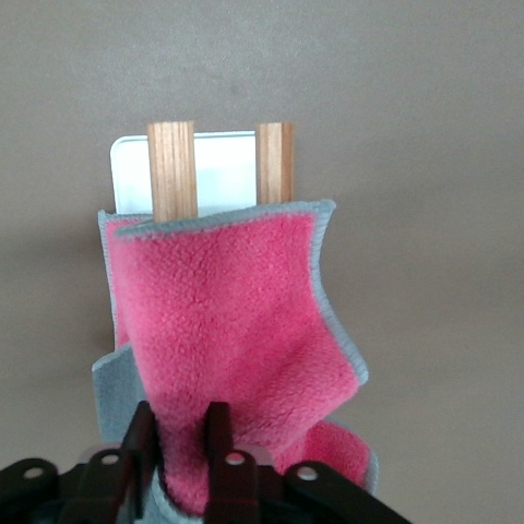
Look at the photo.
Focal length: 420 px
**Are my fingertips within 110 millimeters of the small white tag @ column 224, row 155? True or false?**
False.

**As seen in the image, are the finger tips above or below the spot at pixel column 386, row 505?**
Above.

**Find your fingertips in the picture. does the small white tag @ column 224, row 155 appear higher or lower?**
Higher.

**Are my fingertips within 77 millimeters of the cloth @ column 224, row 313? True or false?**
True.

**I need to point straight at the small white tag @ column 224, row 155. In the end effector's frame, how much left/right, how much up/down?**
Right 19 millimeters; up 121 millimeters.

